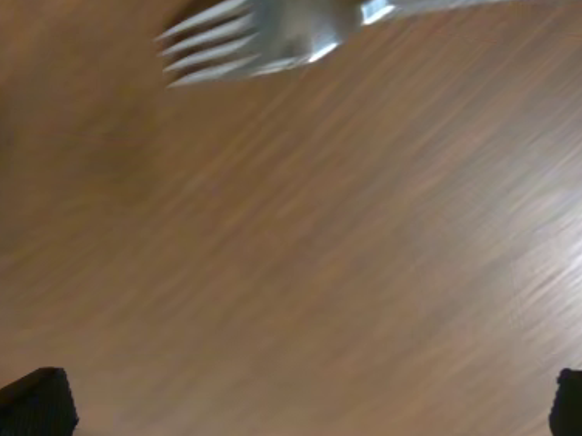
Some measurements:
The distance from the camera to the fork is 17.4 centimeters.
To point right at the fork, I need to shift 1.2 centimeters left and 5.7 centimeters up.
